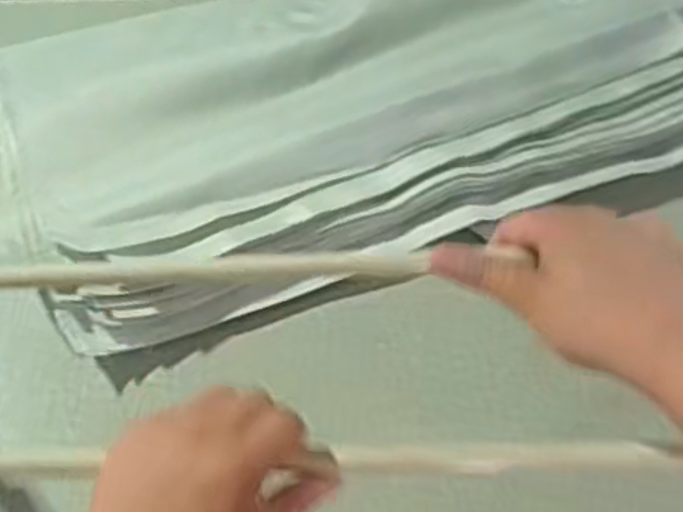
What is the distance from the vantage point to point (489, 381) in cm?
73.0

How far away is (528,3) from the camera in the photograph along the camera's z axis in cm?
88.7

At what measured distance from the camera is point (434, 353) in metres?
0.738

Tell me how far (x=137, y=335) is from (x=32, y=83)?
10.98 inches

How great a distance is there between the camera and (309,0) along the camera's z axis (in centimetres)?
86.1

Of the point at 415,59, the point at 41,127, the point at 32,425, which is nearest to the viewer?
the point at 32,425

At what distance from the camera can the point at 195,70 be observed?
808mm

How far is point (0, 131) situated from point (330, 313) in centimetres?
35.1

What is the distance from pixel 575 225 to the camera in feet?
1.598

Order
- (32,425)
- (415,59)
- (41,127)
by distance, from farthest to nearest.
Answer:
(415,59) → (41,127) → (32,425)

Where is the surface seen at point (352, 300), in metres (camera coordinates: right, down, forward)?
(0.006, 0.036, 0.751)

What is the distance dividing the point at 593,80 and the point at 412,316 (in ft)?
0.968

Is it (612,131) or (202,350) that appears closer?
(202,350)

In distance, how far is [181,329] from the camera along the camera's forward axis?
2.342 ft

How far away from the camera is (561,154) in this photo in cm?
81.3

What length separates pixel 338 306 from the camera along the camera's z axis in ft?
2.449

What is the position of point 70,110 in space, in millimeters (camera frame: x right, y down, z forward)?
(-260, -138, 775)

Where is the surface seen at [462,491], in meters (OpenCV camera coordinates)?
(0.083, 0.170, 0.686)

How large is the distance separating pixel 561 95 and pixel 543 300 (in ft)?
1.440

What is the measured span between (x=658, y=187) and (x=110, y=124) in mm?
505

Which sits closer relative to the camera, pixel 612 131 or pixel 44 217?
pixel 44 217

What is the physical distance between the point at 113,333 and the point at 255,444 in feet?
1.044
